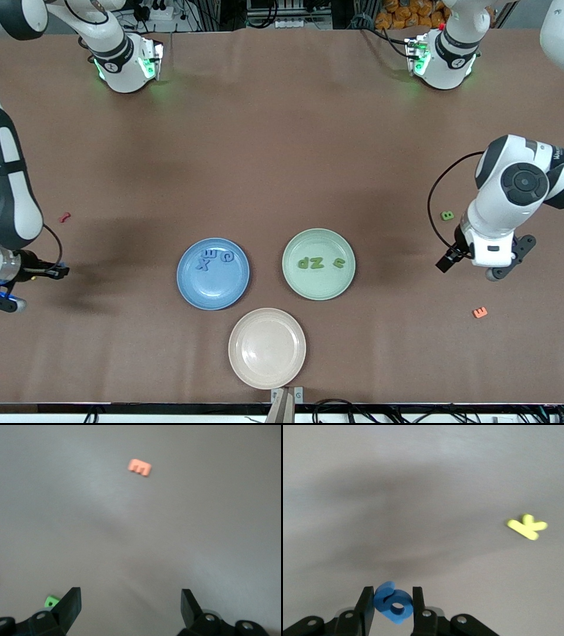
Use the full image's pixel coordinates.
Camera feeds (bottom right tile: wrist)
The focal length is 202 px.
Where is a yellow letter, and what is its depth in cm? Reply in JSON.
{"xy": [528, 524], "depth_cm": 20.4}
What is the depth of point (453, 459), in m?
0.20
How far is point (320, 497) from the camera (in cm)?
21.3
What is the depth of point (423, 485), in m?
0.20
